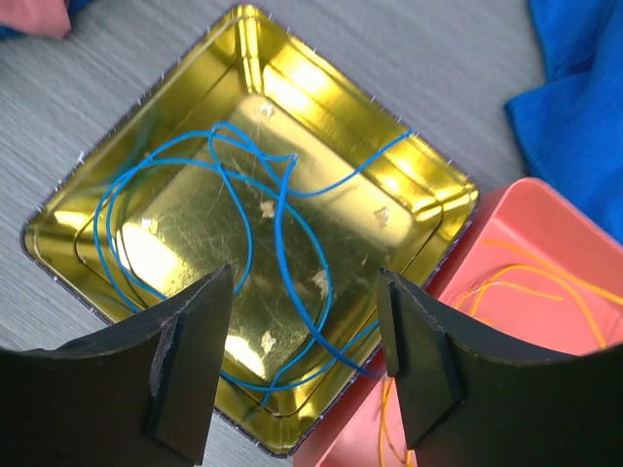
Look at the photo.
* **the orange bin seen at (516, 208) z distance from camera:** 230 mm.
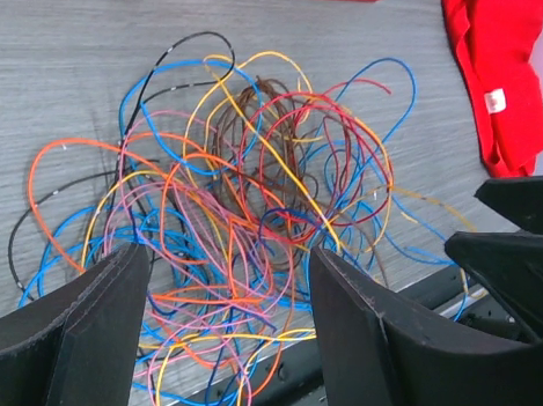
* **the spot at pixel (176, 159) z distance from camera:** 284 mm.
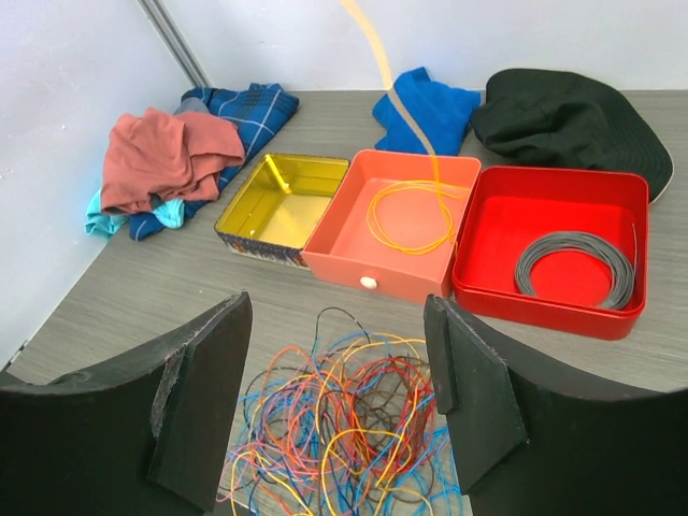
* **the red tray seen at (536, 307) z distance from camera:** 429 mm.
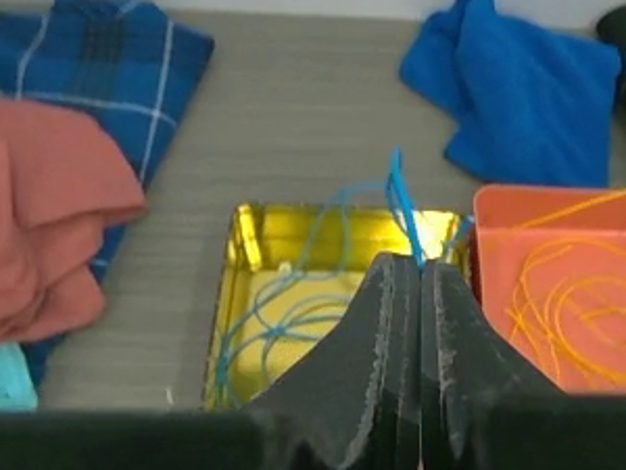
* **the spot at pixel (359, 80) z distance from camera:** 722 mm.
